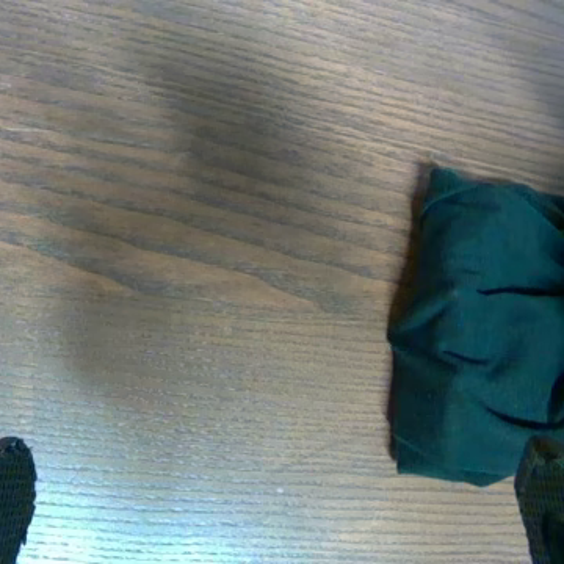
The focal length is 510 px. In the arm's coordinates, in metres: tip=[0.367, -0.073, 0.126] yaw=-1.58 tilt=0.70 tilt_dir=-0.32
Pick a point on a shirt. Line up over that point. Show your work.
Shirt: at (498, 361)
Where the gripper would land: (187, 421)
Error right in the image ≈ 0.141 m
Error up in the image ≈ 0.028 m
Image right, in the arm's axes = (cos(yaw), sin(yaw)) = (cos(-1.58), sin(-1.58)) = (-0.009, -1.000)
Image up, in the arm's axes = (-sin(yaw), cos(yaw)) = (1.000, -0.009)
Move = error right × image right + error up × image up = 0.141 × (-0.009, -1.000) + 0.028 × (1.000, -0.009) = (0.027, -0.141) m
New position = tip + move = (0.367, -0.073) + (0.027, -0.141) = (0.394, -0.214) m
Distance to move = √(0.027² + (-0.141)²) = 0.144 m
Lined up before the move (within 0.02 m)? 0.144 ≥ 0.02, so no
